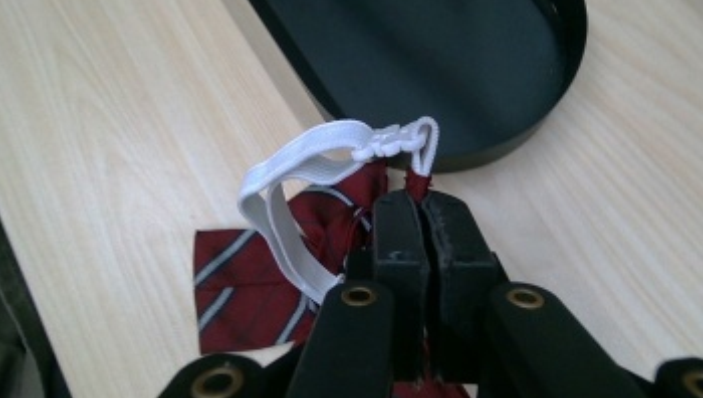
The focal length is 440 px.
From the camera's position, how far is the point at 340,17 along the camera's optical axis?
265 mm

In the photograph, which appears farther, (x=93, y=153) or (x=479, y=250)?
(x=93, y=153)

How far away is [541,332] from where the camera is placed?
0.06 m

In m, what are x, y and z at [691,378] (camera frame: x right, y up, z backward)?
(0.044, -0.023, -0.054)

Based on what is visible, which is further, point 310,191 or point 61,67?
point 61,67

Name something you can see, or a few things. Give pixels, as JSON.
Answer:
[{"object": "strap", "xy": [298, 167]}, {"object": "bow tie", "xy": [238, 284]}]

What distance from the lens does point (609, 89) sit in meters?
0.24

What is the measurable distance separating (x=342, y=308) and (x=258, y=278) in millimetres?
170

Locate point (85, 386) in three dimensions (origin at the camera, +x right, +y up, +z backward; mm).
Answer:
(-135, -96, -230)

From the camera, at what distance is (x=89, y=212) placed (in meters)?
0.25

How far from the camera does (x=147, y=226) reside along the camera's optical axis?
9.76 inches

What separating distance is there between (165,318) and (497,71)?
22.7cm

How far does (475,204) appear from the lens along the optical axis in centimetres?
23.1

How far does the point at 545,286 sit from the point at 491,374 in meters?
0.17

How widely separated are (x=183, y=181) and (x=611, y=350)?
24.1 centimetres

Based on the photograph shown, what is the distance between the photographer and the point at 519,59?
24.6 cm

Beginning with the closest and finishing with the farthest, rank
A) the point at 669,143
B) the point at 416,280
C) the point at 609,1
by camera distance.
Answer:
1. the point at 416,280
2. the point at 669,143
3. the point at 609,1

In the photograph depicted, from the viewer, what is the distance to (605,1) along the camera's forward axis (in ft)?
0.83
